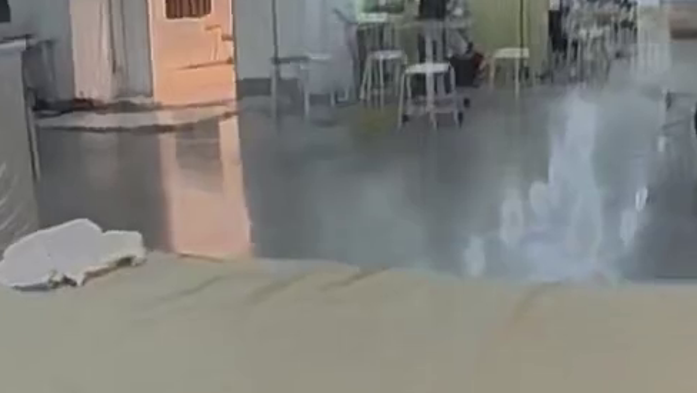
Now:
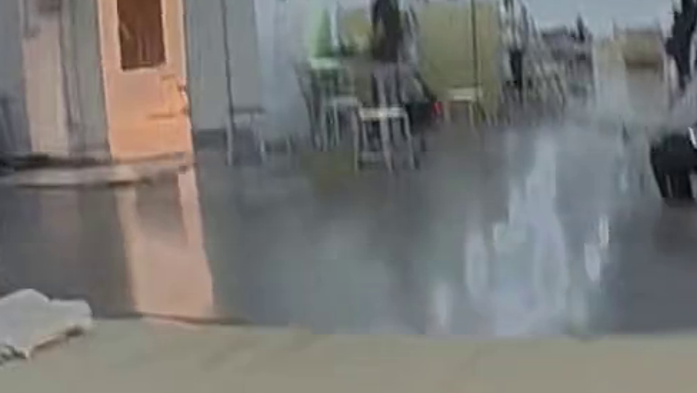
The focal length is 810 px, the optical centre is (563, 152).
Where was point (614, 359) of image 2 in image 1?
[664, 304]
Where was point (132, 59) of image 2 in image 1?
[178, 8]
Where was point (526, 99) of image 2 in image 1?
[569, 61]
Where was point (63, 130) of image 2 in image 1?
[107, 76]
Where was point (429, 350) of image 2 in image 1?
[479, 291]
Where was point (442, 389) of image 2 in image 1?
[495, 325]
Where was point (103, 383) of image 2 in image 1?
[155, 312]
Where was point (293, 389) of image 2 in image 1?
[347, 320]
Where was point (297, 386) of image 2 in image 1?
[351, 317]
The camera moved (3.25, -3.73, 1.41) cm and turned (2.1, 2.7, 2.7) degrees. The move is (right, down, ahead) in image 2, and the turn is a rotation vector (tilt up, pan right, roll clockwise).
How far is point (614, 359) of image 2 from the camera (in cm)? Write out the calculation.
Same point in image 1: (664, 304)
Lens distortion: small
Corrected for the turn = (664, 304) rotated by (-2.1, -2.7, -2.7) degrees = (634, 330)
Shift in y = 330 − 359 = -29 px
Pixels from centre = 330 − 152 = 178 px
Depth = (focal length × move down − pixels from centre × move ahead) / shift = (810 × (-3.73) − 178 × 1.41) / (-29) = (-3021.3 − 250.98) / (-29) = -3272.28 / (-29) = 112.8 cm
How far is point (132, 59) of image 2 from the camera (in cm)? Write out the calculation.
Same point in image 1: (178, 8)
Lens distortion: too large to triangulate
Depth by eye ≈ 717.3 cm
